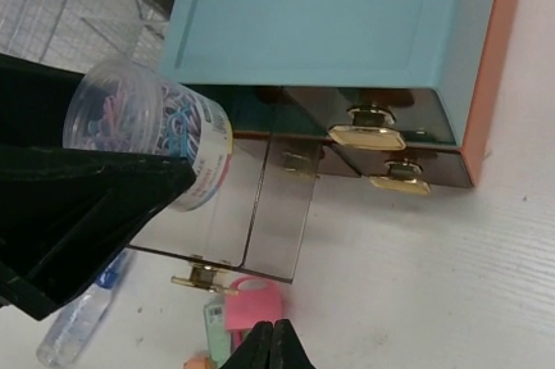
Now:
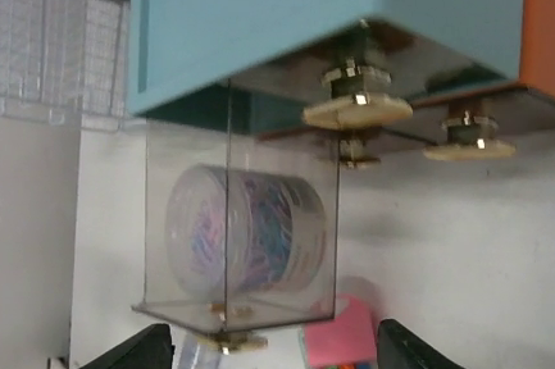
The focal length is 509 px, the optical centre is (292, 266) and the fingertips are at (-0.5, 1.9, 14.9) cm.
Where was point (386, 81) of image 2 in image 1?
[391, 124]
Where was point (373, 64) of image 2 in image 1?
[390, 112]
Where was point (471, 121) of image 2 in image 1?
[408, 165]
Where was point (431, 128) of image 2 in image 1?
[375, 163]
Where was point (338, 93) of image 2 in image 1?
[357, 122]
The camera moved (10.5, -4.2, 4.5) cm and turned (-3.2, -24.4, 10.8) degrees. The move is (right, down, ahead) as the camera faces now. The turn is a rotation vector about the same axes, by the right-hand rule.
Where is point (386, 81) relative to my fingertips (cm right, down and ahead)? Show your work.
In image 1: (391, 124)
Lens distortion: small
Without the rotation = (391, 124) rotated by (3.2, 24.4, -10.8) degrees = (616, 19)
Parallax in x = 616 − 386 = 230 px
Pixels from centre = 616 − 292 = 324 px
Depth = (focal length × move right − pixels from centre × move ahead) ÷ parallax = (509 × 10.5 − 324 × 4.5) ÷ 230 = (5344.5 − 1458) ÷ 230 = 3886.5 ÷ 230 = 16.9 cm
Right of the camera = (x − centre x) × depth ÷ focal length = (386 − 292) × 16.9 ÷ 509 = 3.1 cm
Down from the camera = (y − centre y) × depth ÷ focal length = (81 − 266) × 16.9 ÷ 509 = -6.1 cm
From the fingertips = (right, down, depth) − fingertips = (3.1, -6.1, 16.9) − (-0.5, 1.9, 14.9) = (3.6, -8.0, 2.0) cm
Would closing now pinch that exact spot? no
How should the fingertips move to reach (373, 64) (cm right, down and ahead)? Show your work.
In image 1: (390, 112)
Lens distortion: small
Without the rotation = (390, 112) rotated by (3.2, 24.4, -10.8) degrees = (612, 5)
Parallax in x = 612 − 373 = 239 px
Pixels from centre = 612 − 292 = 320 px
Depth = (focal length × move right − pixels from centre × move ahead) ÷ parallax = (509 × 10.5 − 320 × 4.5) ÷ 239 = (5344.5 − 1440) ÷ 239 = 3904.5 ÷ 239 = 16.3 cm
Right of the camera = (x − centre x) × depth ÷ focal length = (373 − 292) × 16.3 ÷ 509 = 2.6 cm
Down from the camera = (y − centre y) × depth ÷ focal length = (64 − 266) × 16.3 ÷ 509 = -6.5 cm
From the fingertips = (right, down, depth) − fingertips = (2.6, -6.5, 16.3) − (-0.5, 1.9, 14.9) = (3.1, -8.4, 1.4) cm
Would closing now pinch that exact spot? no
